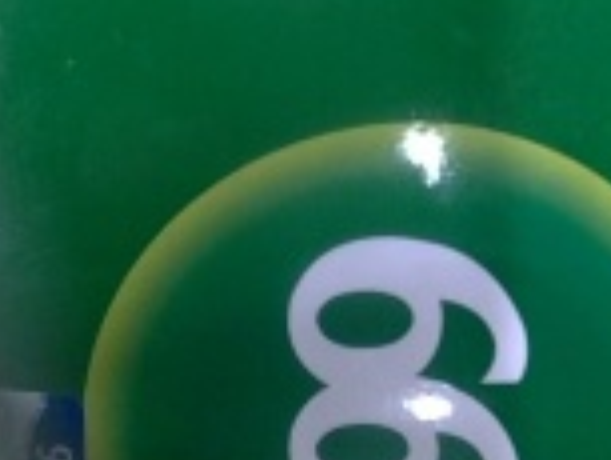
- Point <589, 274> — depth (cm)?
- 7.2cm
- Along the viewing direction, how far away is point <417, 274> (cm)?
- 7.2cm
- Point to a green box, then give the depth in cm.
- <409, 310>, 7.3cm
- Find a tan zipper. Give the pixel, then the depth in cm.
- no tan zipper in this image
